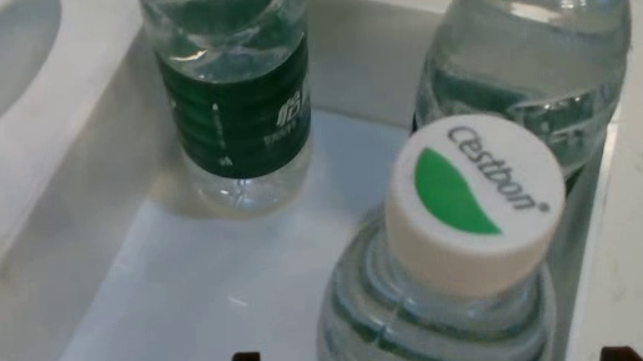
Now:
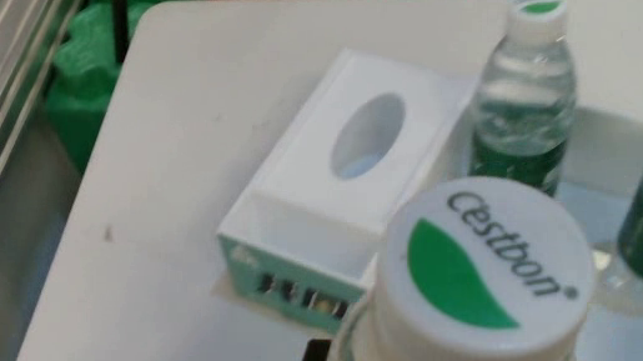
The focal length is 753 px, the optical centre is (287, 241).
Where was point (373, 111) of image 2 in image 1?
[21, 20]
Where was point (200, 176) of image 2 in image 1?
out of view
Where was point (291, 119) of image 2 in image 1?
out of view
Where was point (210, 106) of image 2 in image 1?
out of view
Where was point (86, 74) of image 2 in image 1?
out of view
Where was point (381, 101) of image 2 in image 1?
[29, 2]
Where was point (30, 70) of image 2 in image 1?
out of view
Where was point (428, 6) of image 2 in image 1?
out of view
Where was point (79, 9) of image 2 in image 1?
out of view
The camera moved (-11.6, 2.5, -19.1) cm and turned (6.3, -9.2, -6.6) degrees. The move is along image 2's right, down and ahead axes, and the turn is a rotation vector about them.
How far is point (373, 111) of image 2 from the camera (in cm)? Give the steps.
Match in image 1: (21, 20)
Lens distortion: small
With the camera's turn undone = (21, 20) rotated by (-6.3, 9.2, 6.6) degrees = (176, 94)
Shift in x = 176 − 373 = -197 px
Pixels from centre = 176 − 287 = -111 px
Depth = (focal length × move right − pixels from centre × move ahead) / shift = (753 × (-11.6) − (-111) × (-19.1)) / (-197) = (-8734.8 − 2120.1) / (-197) = -10854.9 / (-197) = 55.1 cm
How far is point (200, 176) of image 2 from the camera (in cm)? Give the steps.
Match in image 1: out of view, so can't triangulate
Depth ≈ 63.3 cm
